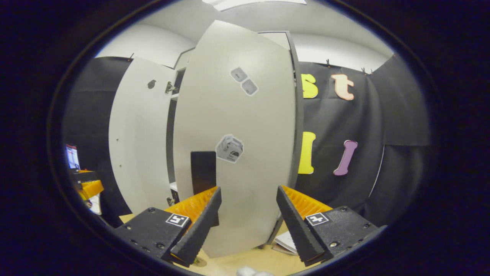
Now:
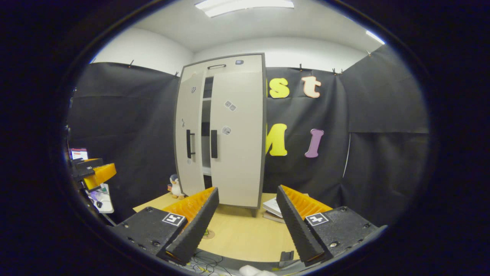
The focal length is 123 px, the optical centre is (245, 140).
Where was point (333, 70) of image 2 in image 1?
[362, 70]
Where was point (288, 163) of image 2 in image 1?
[313, 182]
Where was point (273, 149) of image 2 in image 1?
[299, 165]
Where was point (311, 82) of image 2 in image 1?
[342, 82]
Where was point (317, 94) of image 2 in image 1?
[351, 96]
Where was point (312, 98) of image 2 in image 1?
[346, 101]
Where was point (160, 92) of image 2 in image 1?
hidden
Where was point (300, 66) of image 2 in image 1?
[327, 62]
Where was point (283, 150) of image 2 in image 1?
[309, 167]
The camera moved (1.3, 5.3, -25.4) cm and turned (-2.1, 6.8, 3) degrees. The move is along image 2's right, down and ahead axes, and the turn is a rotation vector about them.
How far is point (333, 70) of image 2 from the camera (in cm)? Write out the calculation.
Match in image 1: (362, 70)
Lens distortion: too large to triangulate
Estimated depth ≈ 84.5 cm
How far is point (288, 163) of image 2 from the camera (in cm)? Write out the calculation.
Match in image 1: (313, 182)
Lens distortion: too large to triangulate
Estimated depth ≈ 102.6 cm
